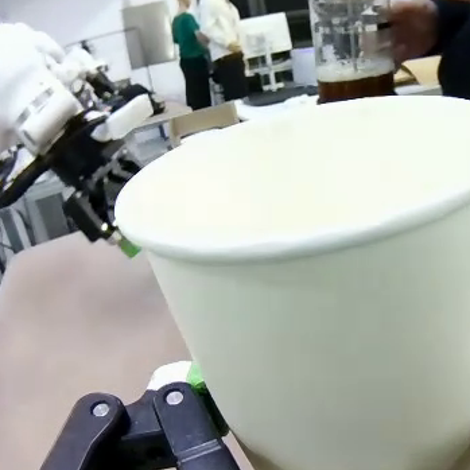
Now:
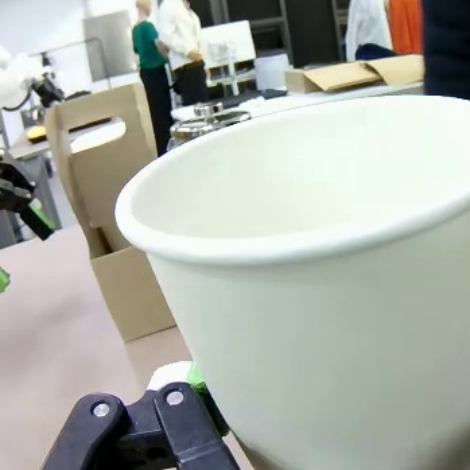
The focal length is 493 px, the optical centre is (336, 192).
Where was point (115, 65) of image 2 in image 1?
[154, 53]
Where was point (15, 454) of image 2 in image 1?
[147, 370]
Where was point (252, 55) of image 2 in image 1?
[288, 46]
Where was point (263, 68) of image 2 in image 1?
[299, 58]
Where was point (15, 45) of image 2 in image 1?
[56, 34]
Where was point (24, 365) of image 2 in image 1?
[141, 312]
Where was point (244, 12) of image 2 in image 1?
[280, 3]
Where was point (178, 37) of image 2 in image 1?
[218, 29]
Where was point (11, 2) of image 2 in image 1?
out of view
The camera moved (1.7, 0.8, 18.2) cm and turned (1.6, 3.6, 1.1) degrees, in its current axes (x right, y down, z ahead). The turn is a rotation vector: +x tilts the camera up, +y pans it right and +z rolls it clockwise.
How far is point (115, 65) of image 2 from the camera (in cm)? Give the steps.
Same point in image 1: (154, 53)
Lens distortion: too large to triangulate
Estimated depth ≈ 560.3 cm
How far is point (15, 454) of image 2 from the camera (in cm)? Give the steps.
Same point in image 1: (147, 370)
Lens distortion: too large to triangulate
Estimated depth ≈ 28.1 cm
